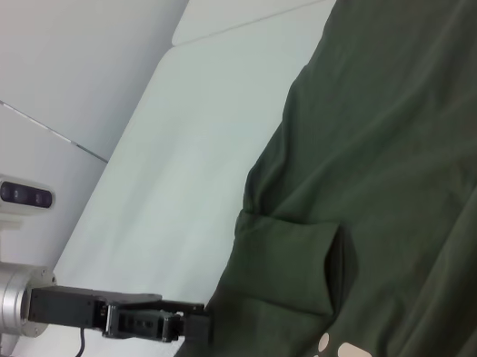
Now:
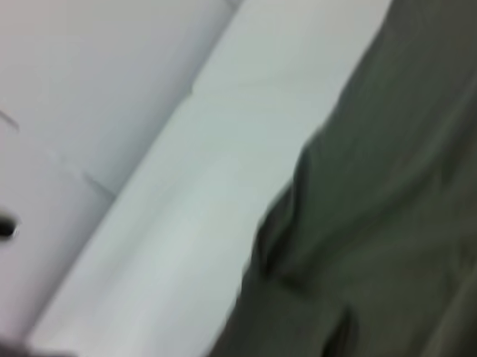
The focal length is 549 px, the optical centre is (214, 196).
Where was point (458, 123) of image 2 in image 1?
[448, 37]
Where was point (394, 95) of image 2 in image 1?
[380, 18]
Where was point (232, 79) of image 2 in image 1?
[210, 25]
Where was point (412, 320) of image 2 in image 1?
[418, 246]
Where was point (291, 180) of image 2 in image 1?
[281, 121]
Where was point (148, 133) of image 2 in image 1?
[132, 92]
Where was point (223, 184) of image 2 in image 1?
[213, 135]
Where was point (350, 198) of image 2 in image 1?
[343, 131]
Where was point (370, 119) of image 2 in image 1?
[356, 46]
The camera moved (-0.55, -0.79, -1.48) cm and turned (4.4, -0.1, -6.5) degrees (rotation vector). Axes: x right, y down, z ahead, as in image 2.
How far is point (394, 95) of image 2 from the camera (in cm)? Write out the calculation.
Same point in image 1: (380, 18)
Lens distortion: small
Without the rotation = (380, 18) rotated by (-4.4, 0.1, 6.5) degrees = (394, 83)
Parallax in y = 83 − 95 = -12 px
Pixels from centre = 83 − 196 = -113 px
Depth = (focal length × move down − pixels from centre × move ahead) / parallax = (549 × (-0.79) − (-113) × (-1.48)) / (-12) = (-433.71 − 167.24) / (-12) = -600.95 / (-12) = 50.1 cm
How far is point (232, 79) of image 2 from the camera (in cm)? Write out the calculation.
Same point in image 1: (210, 25)
Lens distortion: small
Without the rotation = (210, 25) rotated by (-4.4, 0.1, 6.5) degrees = (228, 71)
Parallax in y = 71 − 79 = -8 px, too small to triangulate
Depth ≈ 80.8 cm
